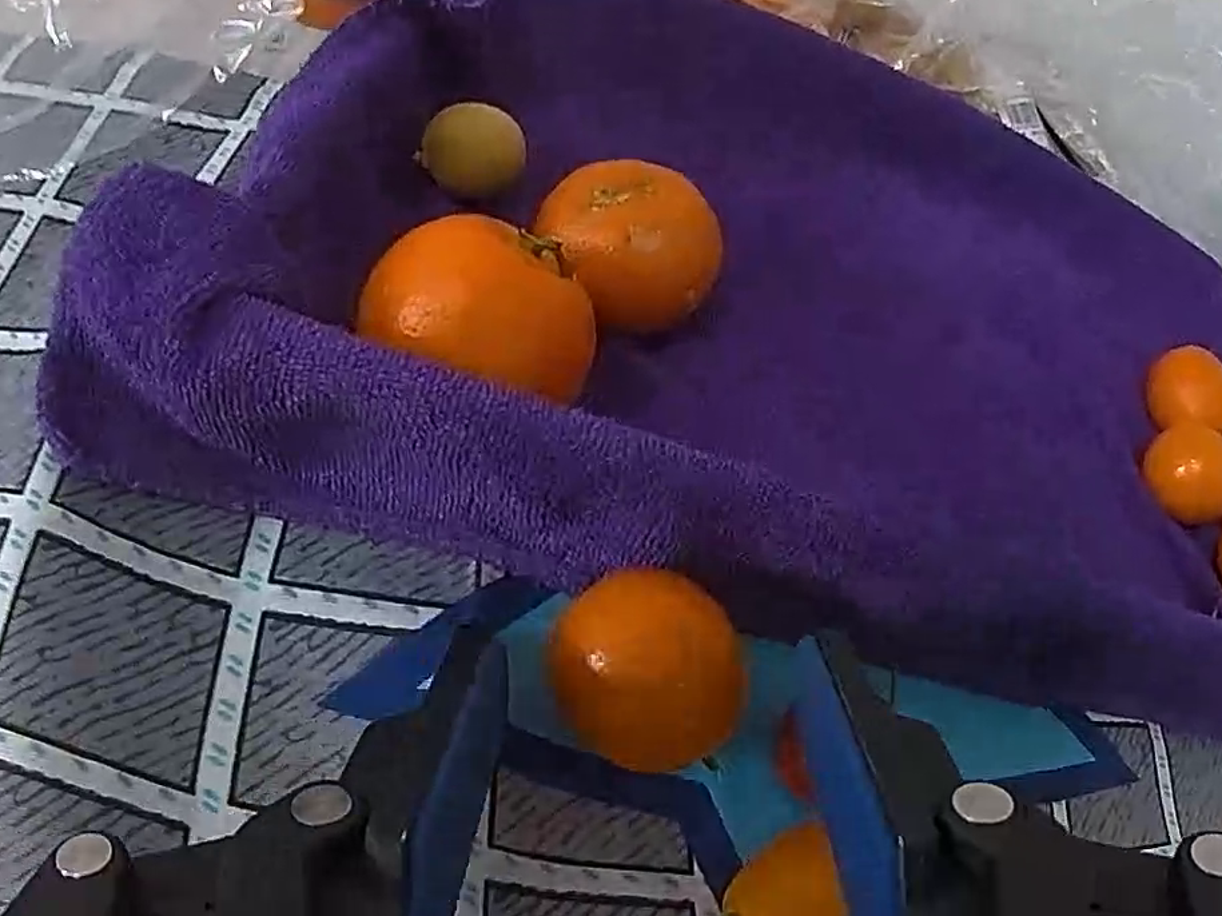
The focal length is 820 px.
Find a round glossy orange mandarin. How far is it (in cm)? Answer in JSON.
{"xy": [644, 658], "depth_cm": 11.8}
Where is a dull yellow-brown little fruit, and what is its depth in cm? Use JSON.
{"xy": [473, 147], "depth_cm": 18.2}
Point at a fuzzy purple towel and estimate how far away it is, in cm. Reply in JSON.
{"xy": [896, 430], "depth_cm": 19.8}
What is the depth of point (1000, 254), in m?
0.28
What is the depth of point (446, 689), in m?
0.10
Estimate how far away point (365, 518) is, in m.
0.14
